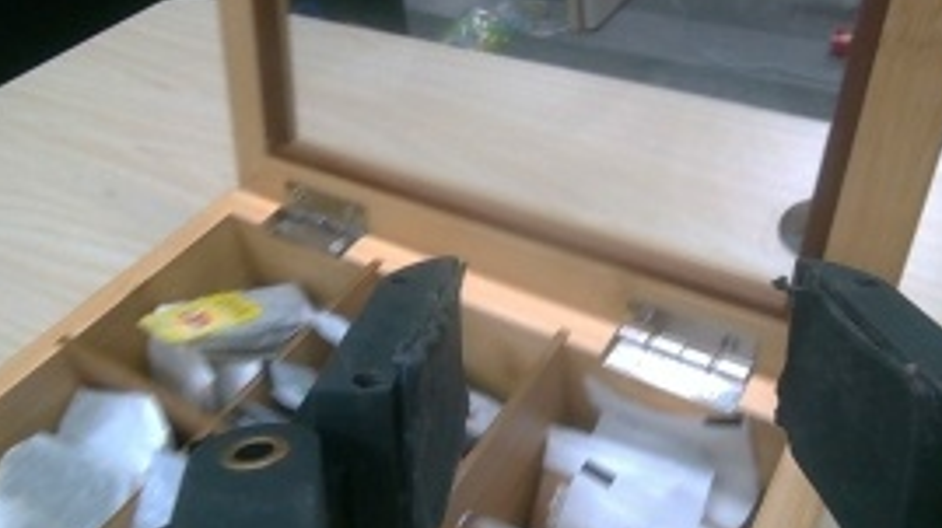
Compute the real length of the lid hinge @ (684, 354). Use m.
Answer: Estimated 0.04m.
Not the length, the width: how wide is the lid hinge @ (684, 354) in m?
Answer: Around 0.02m, I'd say.
